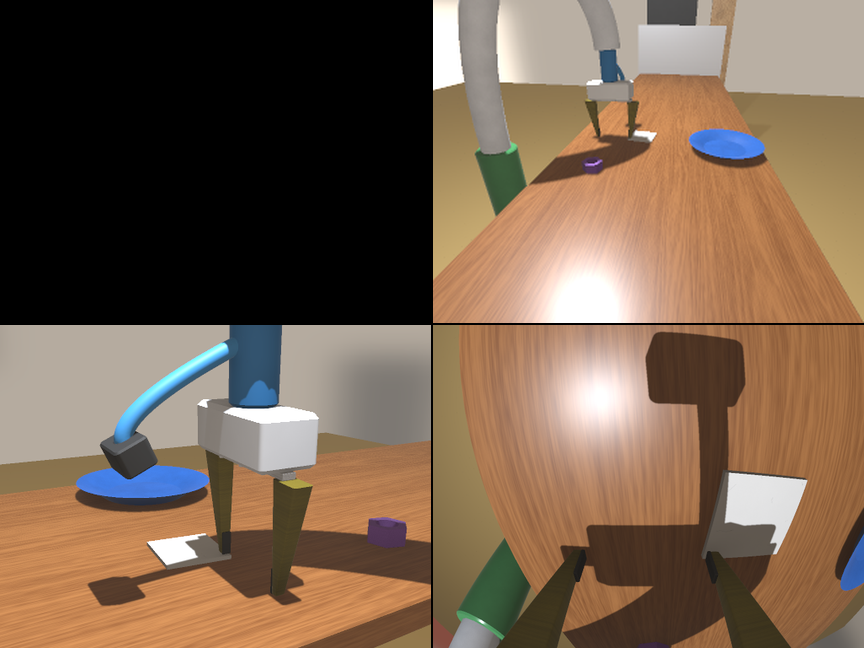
**What's the depth of the tile at pixel 752,513 in this frame?**
0.130 m

**Not the pixel distance, the real one: how far is the tile at pixel 752,513 from pixel 692,611?**
0.121 m

**Okay, pixel 759,398 versus pixel 692,611: which one's closer to the camera?**
pixel 759,398

**nearer the camera? pixel 446,356 or pixel 781,413**
pixel 781,413

**From the camera, how far is pixel 836,550?**
0.165 m

**Say how far pixel 553,346 is from pixel 781,413.**
0.132 m

